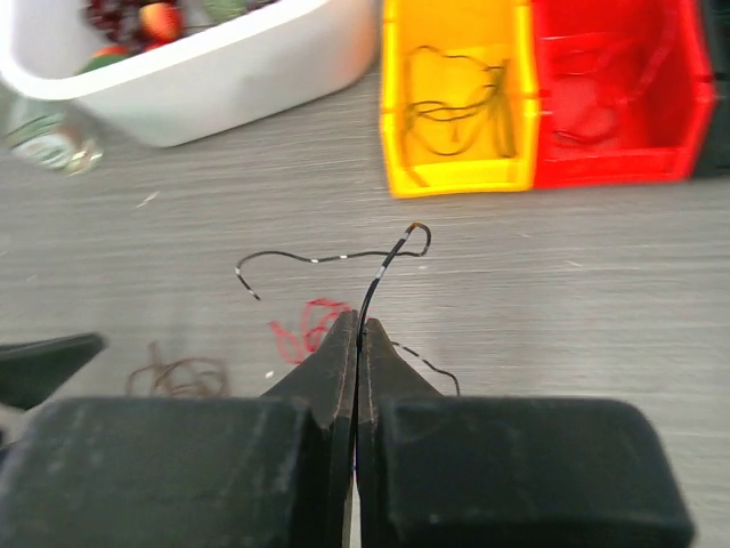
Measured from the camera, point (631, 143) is 392 mm away.
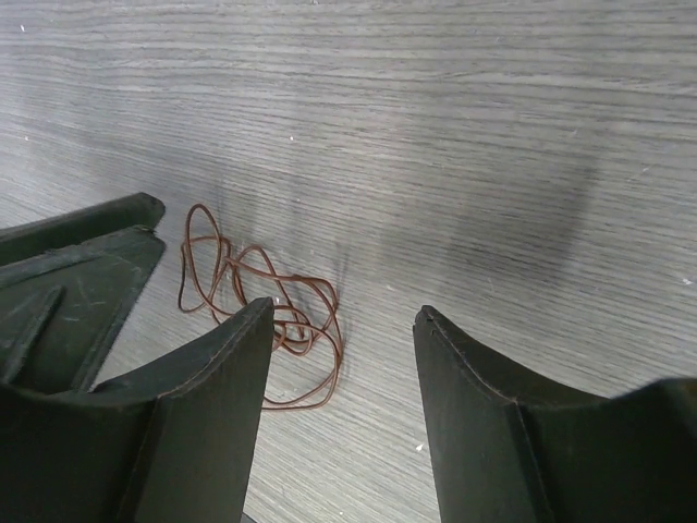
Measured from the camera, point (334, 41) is 155 mm away.
